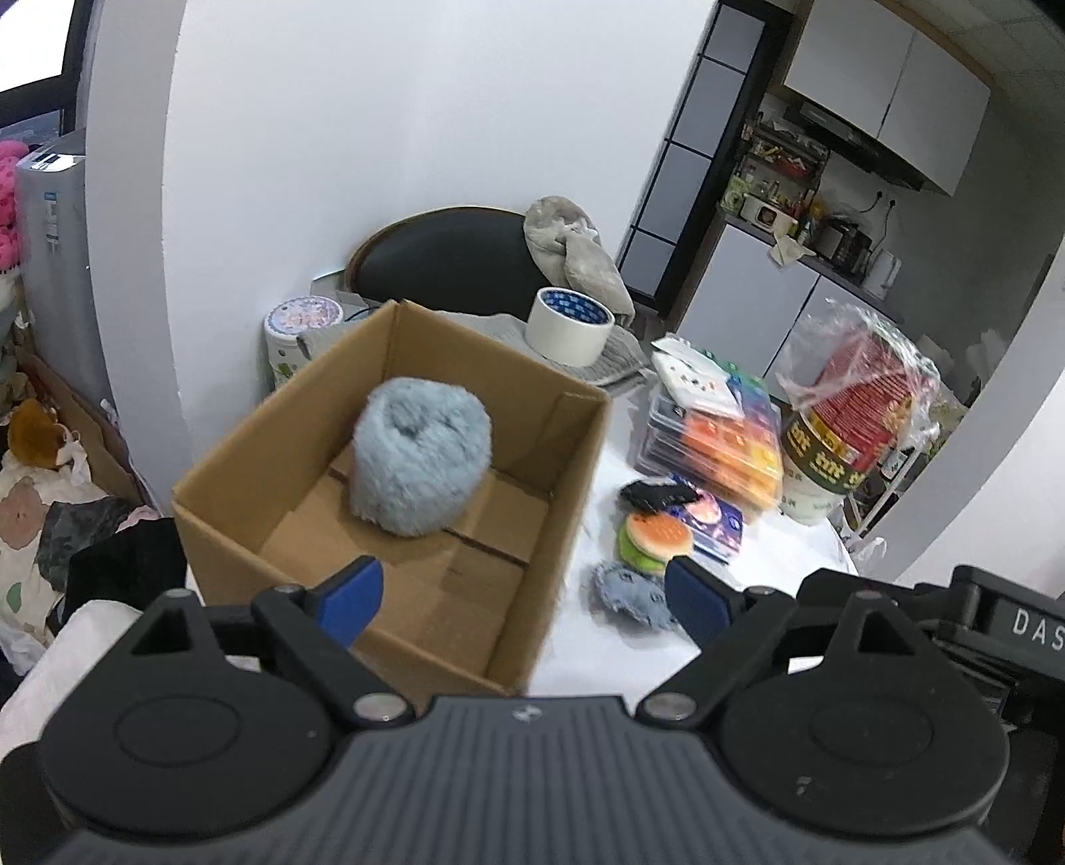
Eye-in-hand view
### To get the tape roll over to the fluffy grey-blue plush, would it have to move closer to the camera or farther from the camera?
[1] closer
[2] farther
1

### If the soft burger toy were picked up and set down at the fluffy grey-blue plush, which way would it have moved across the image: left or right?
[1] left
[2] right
1

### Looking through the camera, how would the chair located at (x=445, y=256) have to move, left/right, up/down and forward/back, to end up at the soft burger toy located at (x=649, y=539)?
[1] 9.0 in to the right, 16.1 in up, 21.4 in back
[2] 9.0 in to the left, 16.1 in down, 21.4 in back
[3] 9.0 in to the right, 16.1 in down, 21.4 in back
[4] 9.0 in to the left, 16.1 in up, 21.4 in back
3

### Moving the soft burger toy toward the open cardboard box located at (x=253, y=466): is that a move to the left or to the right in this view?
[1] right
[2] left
2

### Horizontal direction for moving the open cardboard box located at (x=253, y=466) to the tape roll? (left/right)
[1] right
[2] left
1

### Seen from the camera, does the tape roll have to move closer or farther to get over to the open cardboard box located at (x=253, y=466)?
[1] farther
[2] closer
2

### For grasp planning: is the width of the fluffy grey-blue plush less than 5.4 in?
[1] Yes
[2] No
1

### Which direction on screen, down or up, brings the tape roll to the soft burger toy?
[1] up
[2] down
2

